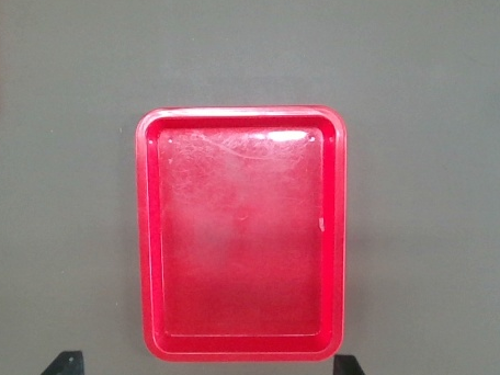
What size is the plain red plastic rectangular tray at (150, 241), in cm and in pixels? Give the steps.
Physical span ≈ 33.2 cm
Edge pixels: (240, 108), (240, 361)
Span in pixels = 361 − 108 = 253 px
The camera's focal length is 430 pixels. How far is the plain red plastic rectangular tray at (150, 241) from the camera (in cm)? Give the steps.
Depth = focal length × physical span ÷ span in pixels = 430 × 33.2 ÷ 253 = 56.4 cm
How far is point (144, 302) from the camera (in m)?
0.566
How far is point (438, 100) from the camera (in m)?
0.552
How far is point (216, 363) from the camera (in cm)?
59.9
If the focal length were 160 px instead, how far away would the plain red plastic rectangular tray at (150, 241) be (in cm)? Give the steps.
Depth = focal length × physical span ÷ span in pixels = 160 × 33.2 ÷ 253 = 21.0 cm
